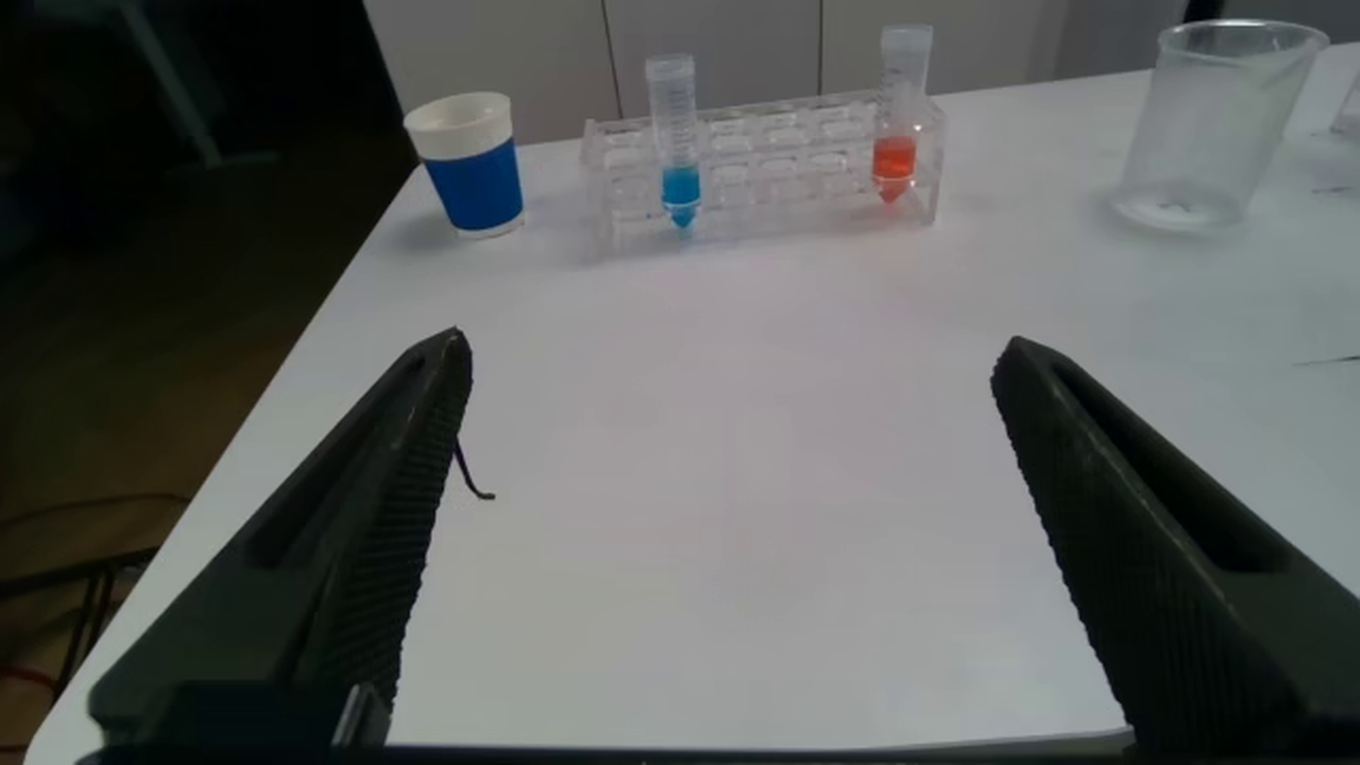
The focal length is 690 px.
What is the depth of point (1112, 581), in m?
0.085
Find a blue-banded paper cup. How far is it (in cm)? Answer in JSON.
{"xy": [460, 128], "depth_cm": 47.1}
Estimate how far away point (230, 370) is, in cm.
184.2
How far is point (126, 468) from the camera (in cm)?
159.5
